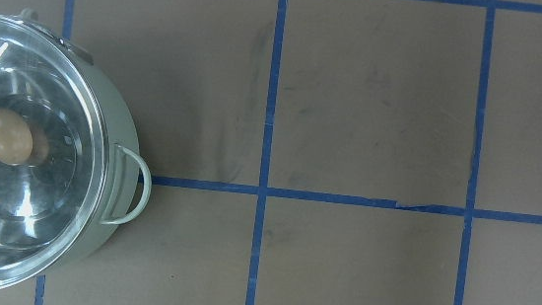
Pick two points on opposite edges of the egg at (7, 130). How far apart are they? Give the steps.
Physical size: about 5.8 cm
Edge pixels: (1, 109), (17, 164)
Size in pixels = sqrt((17 - 1)^2 + (164 - 109)^2) = 57 px
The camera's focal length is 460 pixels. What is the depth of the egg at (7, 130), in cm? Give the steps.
Depth = focal length * physical size / size in pixels = 460 * 5.8 / 57 = 46.8 cm
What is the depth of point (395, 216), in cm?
52.0
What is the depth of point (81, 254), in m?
0.437
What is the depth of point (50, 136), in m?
0.476
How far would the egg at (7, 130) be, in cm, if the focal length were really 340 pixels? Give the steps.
Depth = focal length * physical size / size in pixels = 340 * 5.8 / 57 = 34.6 cm
